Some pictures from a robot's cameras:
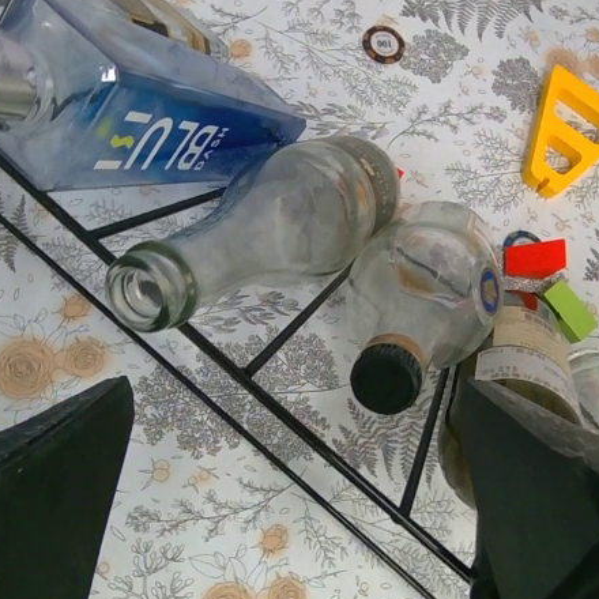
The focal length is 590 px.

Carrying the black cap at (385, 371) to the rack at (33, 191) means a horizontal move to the left in the frame.
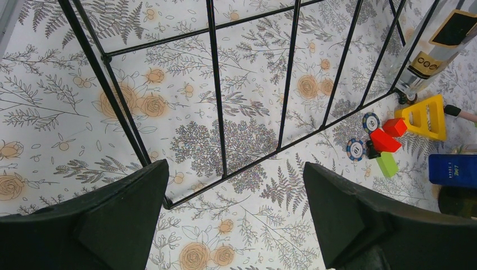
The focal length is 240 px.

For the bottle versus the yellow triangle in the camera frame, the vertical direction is up.
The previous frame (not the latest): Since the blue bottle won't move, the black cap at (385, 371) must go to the left in the image to meet it.
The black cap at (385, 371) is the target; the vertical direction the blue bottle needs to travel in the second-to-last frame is down.
